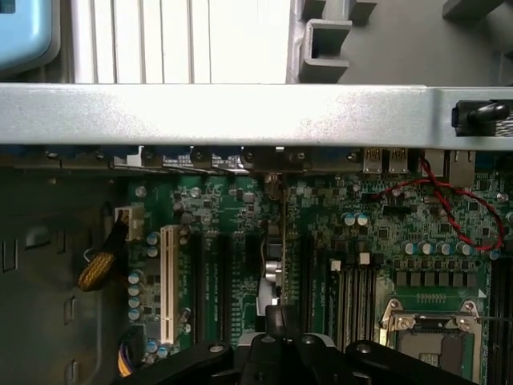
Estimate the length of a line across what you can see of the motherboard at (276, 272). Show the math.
True size ≈ 27.8 cm
Endpoints: (130, 272), (502, 272)
Size in pixels = 502 - 130 = 372 px
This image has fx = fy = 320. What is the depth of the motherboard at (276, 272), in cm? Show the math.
Depth = focal length × true size / size in pixels = 320 × 27.8 / 372 = 23.9 cm
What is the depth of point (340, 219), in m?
0.236
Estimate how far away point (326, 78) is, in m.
0.231
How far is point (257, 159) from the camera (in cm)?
12.5
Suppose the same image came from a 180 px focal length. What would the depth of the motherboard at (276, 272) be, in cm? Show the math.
Depth = focal length × true size / size in pixels = 180 × 27.8 / 372 = 13.5 cm
